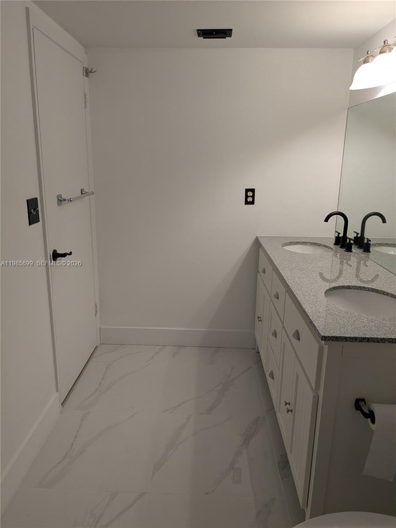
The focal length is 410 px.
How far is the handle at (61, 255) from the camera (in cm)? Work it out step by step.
Opposite edges: (52, 252), (72, 254)
Real size ≈ 11.5 cm
Apparent size = √((72 - 52)² + (254 - 252)²) = 20 px
Depth = focal length × real size / apparent size = 410 × 11.5 / 20 = 235.8 cm
